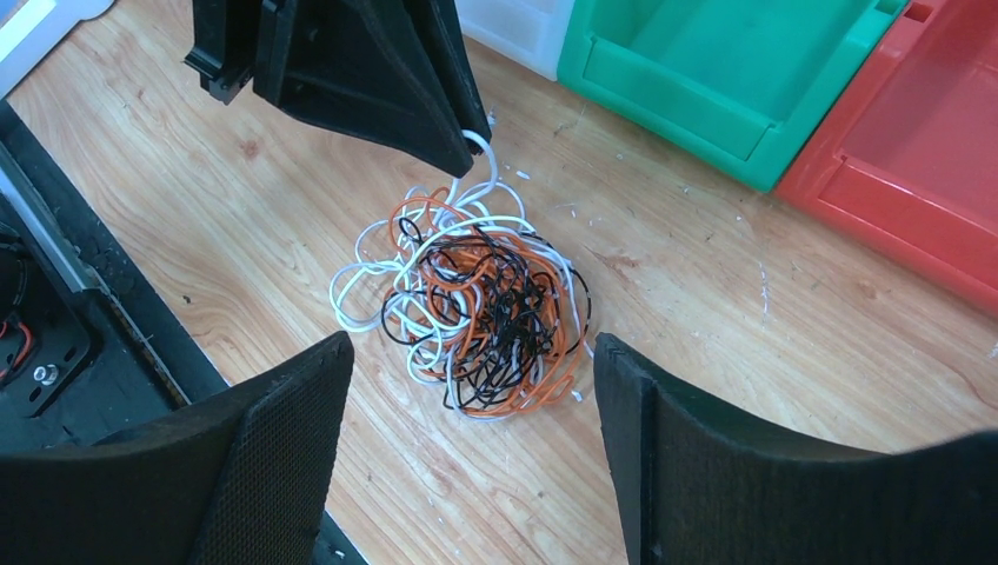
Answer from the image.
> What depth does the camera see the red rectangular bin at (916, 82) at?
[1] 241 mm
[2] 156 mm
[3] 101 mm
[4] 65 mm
[1]
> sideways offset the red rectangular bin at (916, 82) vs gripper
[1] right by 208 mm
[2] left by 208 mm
[1]
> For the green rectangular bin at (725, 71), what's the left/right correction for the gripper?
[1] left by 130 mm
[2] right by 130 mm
[2]
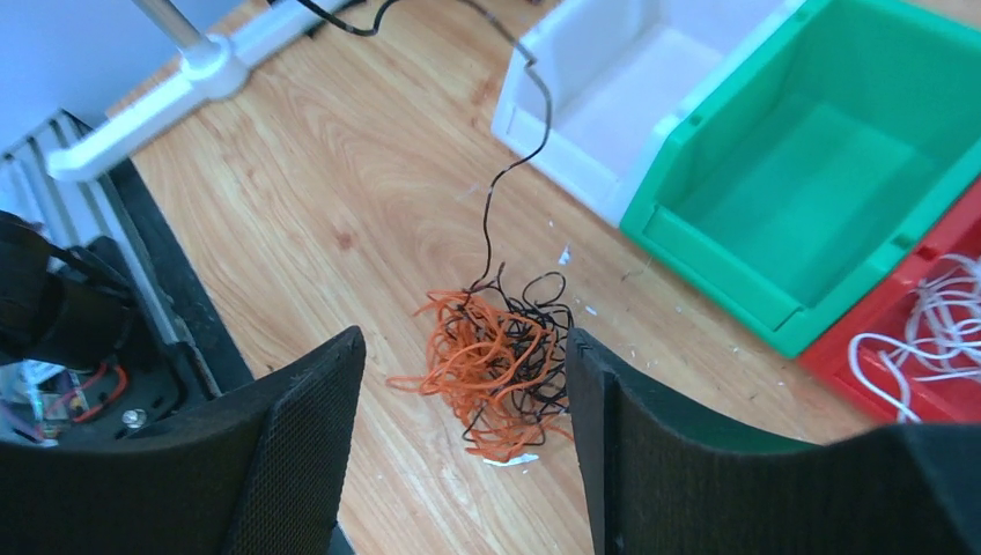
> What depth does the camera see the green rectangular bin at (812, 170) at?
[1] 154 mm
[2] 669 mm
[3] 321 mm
[3]
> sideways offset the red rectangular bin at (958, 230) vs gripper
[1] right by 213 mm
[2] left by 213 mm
[1]
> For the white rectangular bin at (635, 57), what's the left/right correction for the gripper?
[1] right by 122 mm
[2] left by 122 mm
[1]
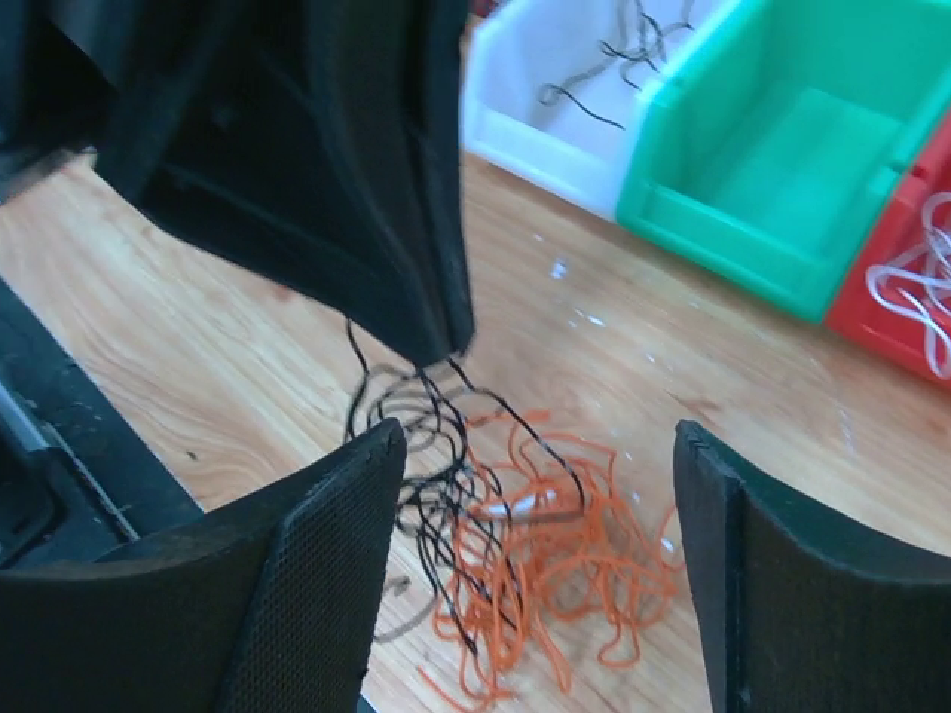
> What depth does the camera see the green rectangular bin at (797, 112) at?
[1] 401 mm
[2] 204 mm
[1]
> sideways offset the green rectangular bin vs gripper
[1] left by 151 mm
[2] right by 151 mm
[2]
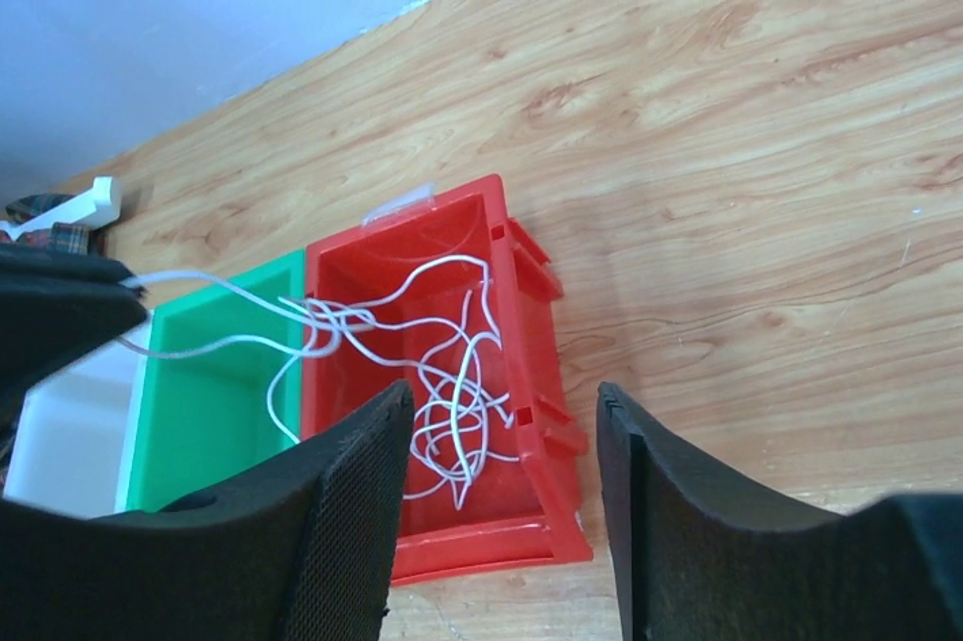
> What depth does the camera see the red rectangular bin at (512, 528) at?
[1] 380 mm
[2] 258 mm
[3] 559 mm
[2]
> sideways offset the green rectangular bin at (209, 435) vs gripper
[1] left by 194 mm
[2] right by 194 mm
[1]
